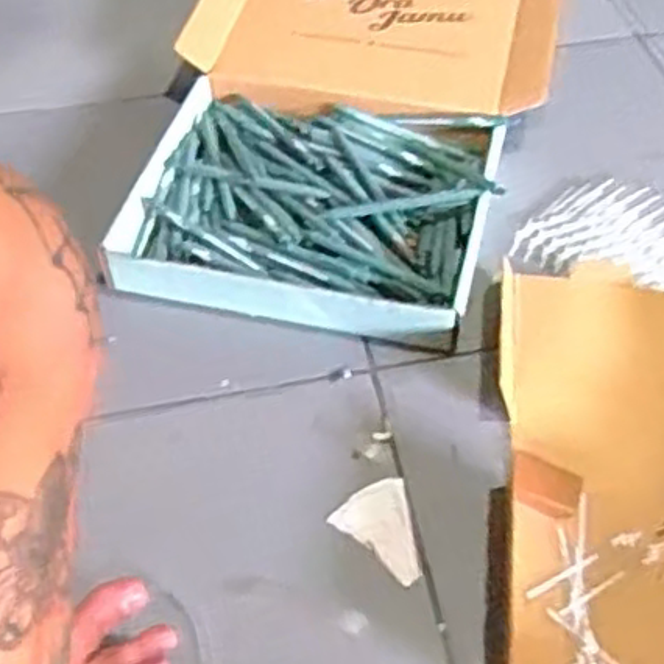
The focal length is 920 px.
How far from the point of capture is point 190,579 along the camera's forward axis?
0.641m

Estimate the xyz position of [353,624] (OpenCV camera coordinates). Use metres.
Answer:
(0.014, 0.190, 0.625)

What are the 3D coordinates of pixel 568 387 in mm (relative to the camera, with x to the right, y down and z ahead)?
(185, 43, 726)

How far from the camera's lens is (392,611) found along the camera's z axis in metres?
0.628

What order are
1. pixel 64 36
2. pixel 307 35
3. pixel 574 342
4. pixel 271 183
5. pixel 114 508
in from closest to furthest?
pixel 114 508 → pixel 574 342 → pixel 271 183 → pixel 307 35 → pixel 64 36

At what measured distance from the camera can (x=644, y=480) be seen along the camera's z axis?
0.674 meters

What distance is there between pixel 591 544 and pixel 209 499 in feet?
0.882

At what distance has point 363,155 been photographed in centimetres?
84.9

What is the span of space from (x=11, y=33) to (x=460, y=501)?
0.901 meters

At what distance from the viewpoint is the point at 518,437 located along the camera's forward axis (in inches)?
27.78

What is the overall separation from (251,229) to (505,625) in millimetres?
381

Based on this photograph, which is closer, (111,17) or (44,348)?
(44,348)

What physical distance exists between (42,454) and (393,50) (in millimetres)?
638

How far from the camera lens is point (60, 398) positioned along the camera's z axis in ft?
1.331

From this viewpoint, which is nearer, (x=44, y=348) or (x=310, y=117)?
(x=44, y=348)

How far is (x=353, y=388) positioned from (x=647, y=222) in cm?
31.9

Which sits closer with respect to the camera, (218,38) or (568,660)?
(568,660)

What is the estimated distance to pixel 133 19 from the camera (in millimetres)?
1199

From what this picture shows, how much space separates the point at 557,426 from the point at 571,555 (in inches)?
4.14

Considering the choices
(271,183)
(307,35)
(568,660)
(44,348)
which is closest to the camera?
(44,348)

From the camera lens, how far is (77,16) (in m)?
1.206

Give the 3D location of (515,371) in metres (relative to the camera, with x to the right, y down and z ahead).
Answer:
(0.146, 0.031, 0.736)

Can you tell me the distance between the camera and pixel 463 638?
614 mm
